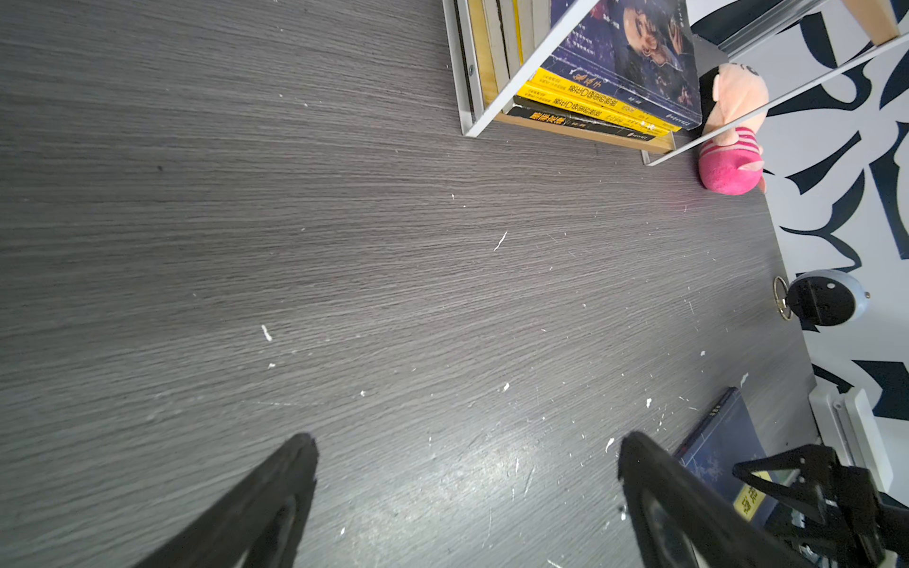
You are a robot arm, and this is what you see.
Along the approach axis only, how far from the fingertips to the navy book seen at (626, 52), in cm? Close to 25.5 centimeters.
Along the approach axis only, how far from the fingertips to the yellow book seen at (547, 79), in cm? Close to 21.5 centimeters.
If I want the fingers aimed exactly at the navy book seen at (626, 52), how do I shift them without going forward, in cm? 14.0 centimeters right and 12.3 centimeters up to line up with the navy book seen at (626, 52).
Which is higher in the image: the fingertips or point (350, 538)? In the image, the fingertips appear higher than point (350, 538).
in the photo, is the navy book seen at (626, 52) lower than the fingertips No.
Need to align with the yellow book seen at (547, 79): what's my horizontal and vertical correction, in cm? Move 6.5 centimeters right and 10.1 centimeters up.
